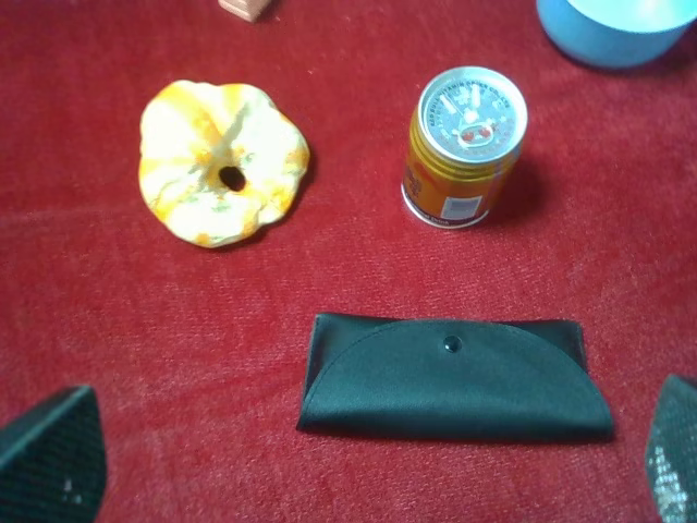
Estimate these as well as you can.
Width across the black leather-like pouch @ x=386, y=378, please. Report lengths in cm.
7 cm
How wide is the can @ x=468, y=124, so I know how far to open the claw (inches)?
2 in
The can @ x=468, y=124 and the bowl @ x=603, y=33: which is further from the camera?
the bowl
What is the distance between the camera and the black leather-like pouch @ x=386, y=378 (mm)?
363 mm
